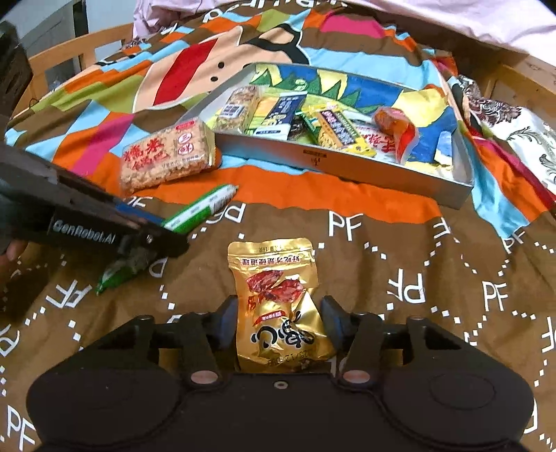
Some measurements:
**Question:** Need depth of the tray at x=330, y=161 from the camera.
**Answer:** That's 24.7 centimetres.

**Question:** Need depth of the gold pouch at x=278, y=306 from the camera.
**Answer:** That's 13.3 centimetres.

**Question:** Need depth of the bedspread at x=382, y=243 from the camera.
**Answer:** That's 18.8 centimetres.

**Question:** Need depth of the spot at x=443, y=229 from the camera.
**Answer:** That's 18.2 centimetres.

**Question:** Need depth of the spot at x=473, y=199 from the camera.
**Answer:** That's 24.5 centimetres.

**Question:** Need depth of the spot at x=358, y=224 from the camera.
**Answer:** That's 20.2 centimetres.

